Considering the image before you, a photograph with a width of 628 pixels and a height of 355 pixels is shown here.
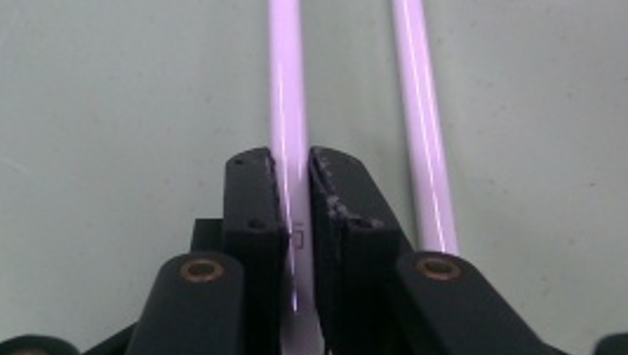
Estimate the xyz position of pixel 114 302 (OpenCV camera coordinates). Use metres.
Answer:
(-0.050, 0.031, 0.123)

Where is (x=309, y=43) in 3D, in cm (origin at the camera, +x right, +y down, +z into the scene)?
(-0.2, -3.3, 13.0)

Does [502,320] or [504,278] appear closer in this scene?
[502,320]

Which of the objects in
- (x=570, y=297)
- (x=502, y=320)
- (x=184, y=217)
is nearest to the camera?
(x=502, y=320)

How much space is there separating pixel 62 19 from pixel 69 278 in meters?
0.078

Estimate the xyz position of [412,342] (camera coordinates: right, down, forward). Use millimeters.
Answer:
(13, 22, 69)

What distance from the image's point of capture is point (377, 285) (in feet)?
0.266

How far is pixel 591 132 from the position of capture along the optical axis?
0.365 ft

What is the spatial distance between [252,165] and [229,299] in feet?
0.123

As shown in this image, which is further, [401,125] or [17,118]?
[17,118]

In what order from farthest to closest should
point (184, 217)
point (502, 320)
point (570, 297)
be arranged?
point (184, 217) → point (570, 297) → point (502, 320)

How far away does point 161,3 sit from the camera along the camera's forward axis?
14.2 centimetres

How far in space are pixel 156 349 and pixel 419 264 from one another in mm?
41

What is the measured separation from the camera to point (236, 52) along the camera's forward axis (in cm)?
13.3

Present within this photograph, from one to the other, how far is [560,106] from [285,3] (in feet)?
0.220

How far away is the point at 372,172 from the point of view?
118 mm

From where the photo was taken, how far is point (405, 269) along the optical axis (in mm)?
77

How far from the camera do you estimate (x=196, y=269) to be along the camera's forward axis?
7.5cm

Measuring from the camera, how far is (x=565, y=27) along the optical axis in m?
0.118

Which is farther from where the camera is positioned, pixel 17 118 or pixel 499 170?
pixel 17 118

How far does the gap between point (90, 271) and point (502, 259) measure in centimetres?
9.8

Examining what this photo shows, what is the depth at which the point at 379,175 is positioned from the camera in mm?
118
